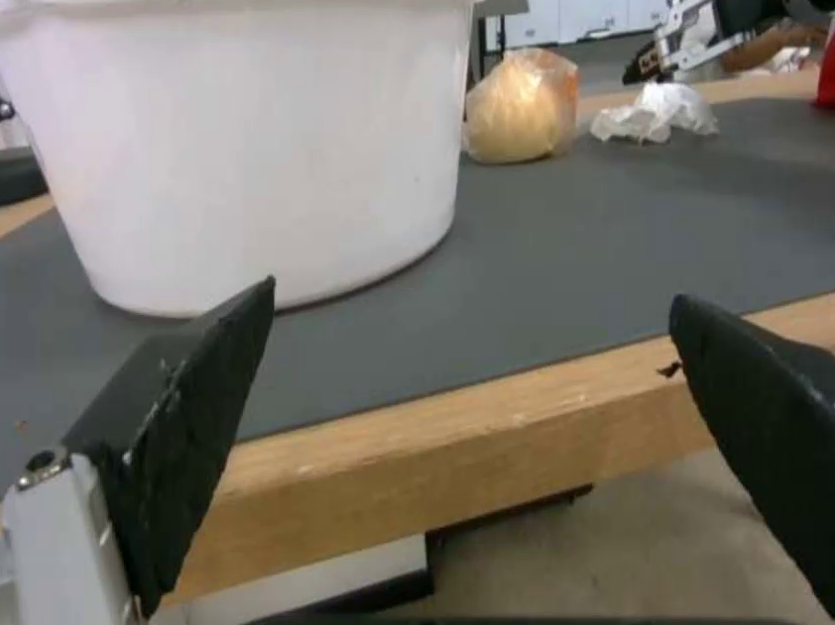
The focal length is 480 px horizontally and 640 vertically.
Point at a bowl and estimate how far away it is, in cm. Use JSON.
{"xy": [235, 125], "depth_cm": 16.3}
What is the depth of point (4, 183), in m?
0.479
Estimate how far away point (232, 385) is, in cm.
10.3
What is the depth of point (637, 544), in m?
1.097
